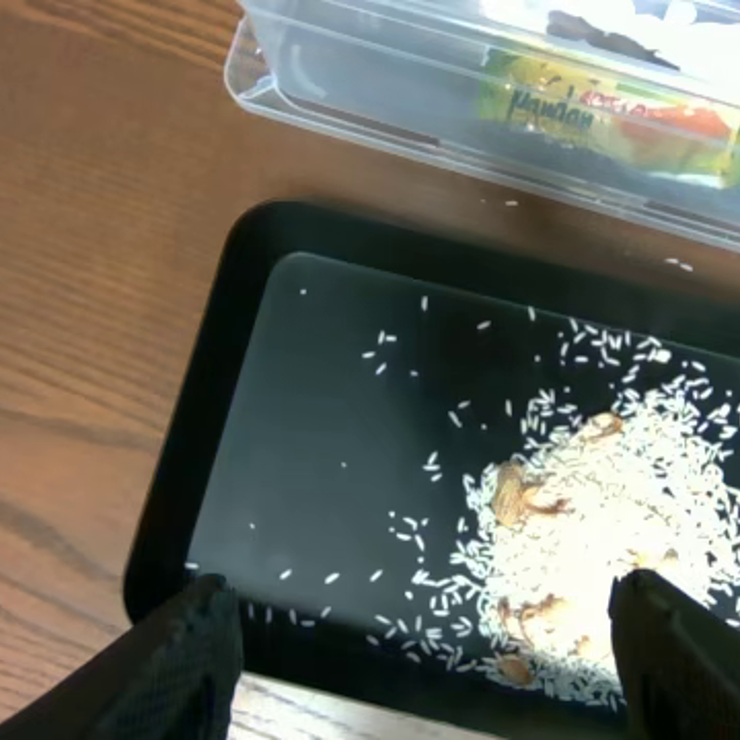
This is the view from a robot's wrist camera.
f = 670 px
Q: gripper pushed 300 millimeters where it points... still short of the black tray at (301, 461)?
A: No.
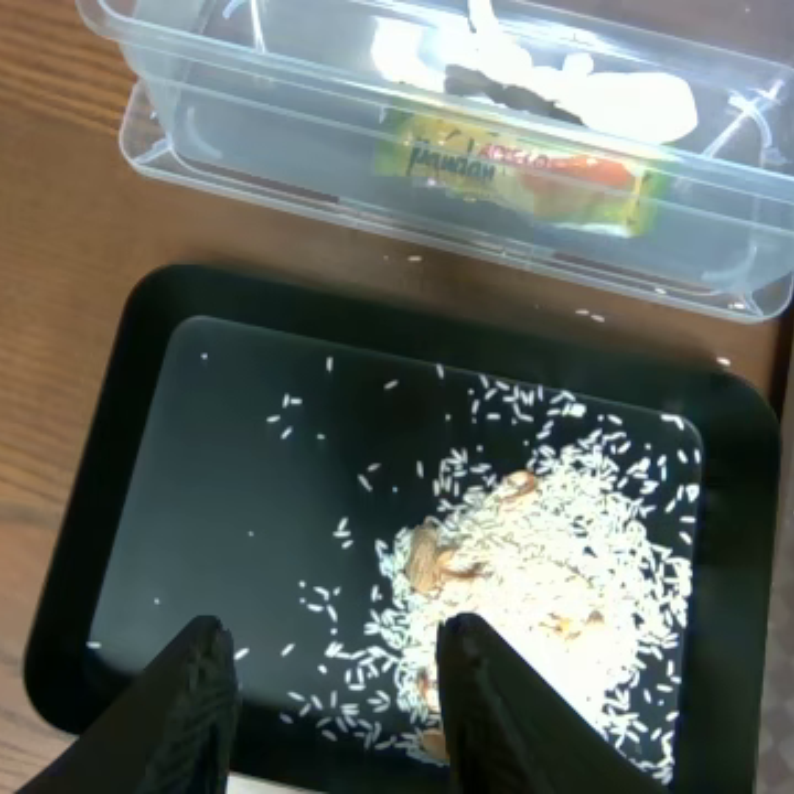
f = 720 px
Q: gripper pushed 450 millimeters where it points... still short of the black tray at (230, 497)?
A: No.
